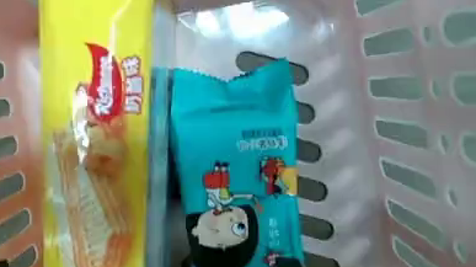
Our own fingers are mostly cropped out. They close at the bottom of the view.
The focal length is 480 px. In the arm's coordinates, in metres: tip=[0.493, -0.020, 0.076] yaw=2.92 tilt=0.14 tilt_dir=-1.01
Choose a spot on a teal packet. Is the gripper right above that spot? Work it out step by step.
Teal packet: at (233, 127)
Spot straight below the gripper: (146, 264)
Error right in the picture ≈ 0.028 m
Error up in the picture ≈ 0.042 m
Picture right, in the arm's axes = (cos(yaw), sin(yaw)) = (cos(2.92), sin(2.92)) = (-0.976, 0.220)
Picture up, in the arm's axes = (-sin(yaw), cos(yaw)) = (-0.220, -0.976)
Move = error right × picture right + error up × picture up = 0.028 × (-0.976, 0.220) + 0.042 × (-0.220, -0.976) = (-0.037, -0.035) m
Target = tip + move = (0.493, -0.020) + (-0.037, -0.035) = (0.456, -0.055) m
Length of the move = √((-0.037)² + (-0.035)²) = 0.051 m
Lined up (within 0.02 m)? 0.051 ≥ 0.02, so no
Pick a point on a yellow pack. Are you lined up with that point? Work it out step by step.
Yellow pack: at (106, 21)
Spot straight below the gripper: (146, 264)
Error right in the picture ≈ -0.007 m
Error up in the picture ≈ 0.076 m
Picture right, in the arm's axes = (cos(yaw), sin(yaw)) = (cos(2.92), sin(2.92)) = (-0.976, 0.220)
Picture up, in the arm's axes = (-sin(yaw), cos(yaw)) = (-0.220, -0.976)
Move = error right × picture right + error up × picture up = -0.007 × (-0.976, 0.220) + 0.076 × (-0.220, -0.976) = (-0.010, -0.076) m
Target = tip + move = (0.493, -0.020) + (-0.010, -0.076) = (0.483, -0.096) m
Length of the move = √((-0.010)² + (-0.076)²) = 0.077 m
Lined up (within 0.02 m)? 0.077 ≥ 0.02, so no
